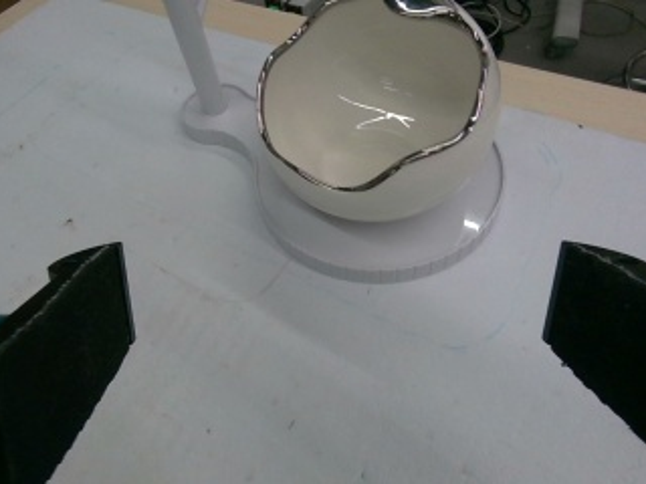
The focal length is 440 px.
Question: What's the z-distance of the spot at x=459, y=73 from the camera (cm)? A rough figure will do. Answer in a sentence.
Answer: The camera is 24 cm from the spot at x=459, y=73.

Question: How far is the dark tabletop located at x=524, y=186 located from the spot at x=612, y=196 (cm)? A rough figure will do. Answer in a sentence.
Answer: I can't see the dark tabletop here.

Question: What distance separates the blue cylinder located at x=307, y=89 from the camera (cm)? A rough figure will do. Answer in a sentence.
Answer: I can't see the blue cylinder here.

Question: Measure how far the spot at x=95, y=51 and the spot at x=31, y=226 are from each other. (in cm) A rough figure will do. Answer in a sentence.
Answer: That's roughly 23 cm.

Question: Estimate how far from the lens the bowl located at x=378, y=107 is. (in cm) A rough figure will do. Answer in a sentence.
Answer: It's about 30 cm away.

